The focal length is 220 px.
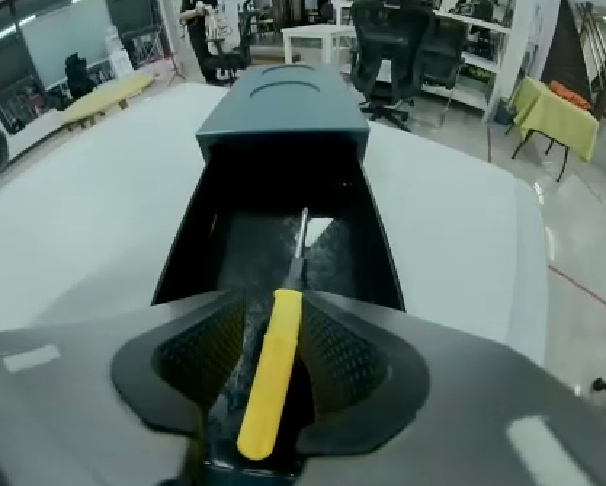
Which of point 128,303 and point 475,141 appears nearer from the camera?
point 128,303

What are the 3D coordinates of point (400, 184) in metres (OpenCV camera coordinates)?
(0.107, -0.060, 0.225)

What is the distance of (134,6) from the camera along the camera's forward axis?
1742mm

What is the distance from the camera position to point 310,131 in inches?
6.18

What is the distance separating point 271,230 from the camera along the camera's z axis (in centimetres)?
18.8

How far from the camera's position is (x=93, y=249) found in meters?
0.174

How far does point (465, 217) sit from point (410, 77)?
158.1 cm

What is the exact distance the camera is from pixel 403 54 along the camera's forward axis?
3.400 ft

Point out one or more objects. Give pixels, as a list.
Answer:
- screwdriver (275, 384)

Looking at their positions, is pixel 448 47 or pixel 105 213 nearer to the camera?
pixel 105 213

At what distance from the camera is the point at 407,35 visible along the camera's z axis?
35.50 inches

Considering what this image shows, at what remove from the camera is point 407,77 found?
3.889ft

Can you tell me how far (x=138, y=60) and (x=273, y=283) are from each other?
16.772 feet

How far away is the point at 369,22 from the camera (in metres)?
0.899

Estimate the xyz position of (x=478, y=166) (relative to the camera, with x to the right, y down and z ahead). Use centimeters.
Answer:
(23.8, -8.7, 24.4)

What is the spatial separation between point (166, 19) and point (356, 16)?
163.45 inches

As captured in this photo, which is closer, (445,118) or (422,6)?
(422,6)

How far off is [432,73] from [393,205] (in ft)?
7.084
